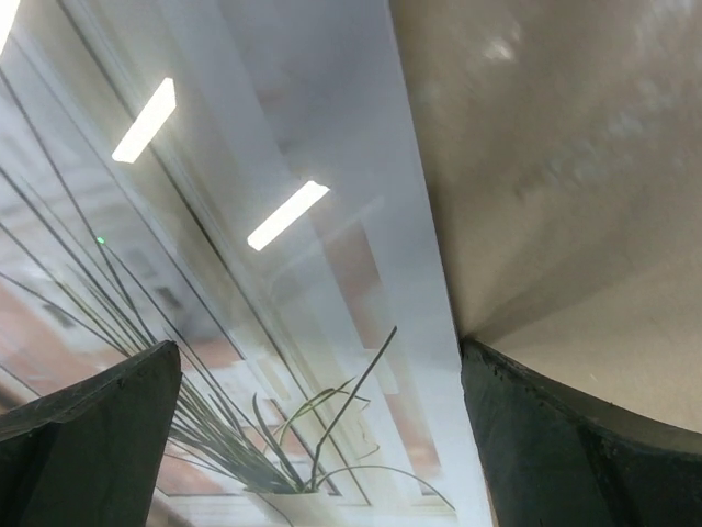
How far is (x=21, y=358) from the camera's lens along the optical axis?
169 mm

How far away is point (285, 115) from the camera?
0.323ft

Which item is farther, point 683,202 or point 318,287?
point 318,287

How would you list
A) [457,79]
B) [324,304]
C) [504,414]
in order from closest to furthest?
[457,79] < [504,414] < [324,304]

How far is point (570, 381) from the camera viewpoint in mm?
152

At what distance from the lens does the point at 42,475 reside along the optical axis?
72 mm

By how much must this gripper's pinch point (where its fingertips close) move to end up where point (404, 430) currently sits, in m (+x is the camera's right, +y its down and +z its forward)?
(0.030, 0.035, 0.032)

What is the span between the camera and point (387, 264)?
12.4cm

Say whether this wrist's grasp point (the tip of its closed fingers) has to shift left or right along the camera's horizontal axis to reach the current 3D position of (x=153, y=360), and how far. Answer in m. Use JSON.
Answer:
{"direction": "left", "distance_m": 0.042}

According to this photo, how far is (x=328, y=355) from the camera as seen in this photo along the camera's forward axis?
0.496 ft

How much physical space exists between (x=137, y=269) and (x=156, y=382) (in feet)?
0.11

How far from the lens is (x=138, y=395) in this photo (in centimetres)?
11.0

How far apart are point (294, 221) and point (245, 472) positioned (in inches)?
5.93

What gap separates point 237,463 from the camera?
0.693ft

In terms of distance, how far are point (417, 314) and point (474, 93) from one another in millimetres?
64

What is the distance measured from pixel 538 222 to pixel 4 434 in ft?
0.37

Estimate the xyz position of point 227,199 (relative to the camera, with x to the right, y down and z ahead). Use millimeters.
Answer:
(-30, -15, 114)

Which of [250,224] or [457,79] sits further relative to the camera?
[250,224]

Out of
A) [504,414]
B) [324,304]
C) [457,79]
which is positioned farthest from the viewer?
[324,304]

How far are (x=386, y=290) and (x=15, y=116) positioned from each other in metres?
0.10

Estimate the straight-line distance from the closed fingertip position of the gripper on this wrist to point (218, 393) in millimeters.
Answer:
51

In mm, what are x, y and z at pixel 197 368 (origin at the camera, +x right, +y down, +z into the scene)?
(-53, 37, 163)

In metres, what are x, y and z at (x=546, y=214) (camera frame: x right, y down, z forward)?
(0.045, -0.011, 0.112)

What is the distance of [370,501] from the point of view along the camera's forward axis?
224mm

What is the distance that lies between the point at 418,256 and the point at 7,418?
9.3cm

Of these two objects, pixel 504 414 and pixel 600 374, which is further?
pixel 600 374

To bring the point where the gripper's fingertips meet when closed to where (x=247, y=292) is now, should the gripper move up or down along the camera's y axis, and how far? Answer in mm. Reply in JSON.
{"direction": "up", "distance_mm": 20}
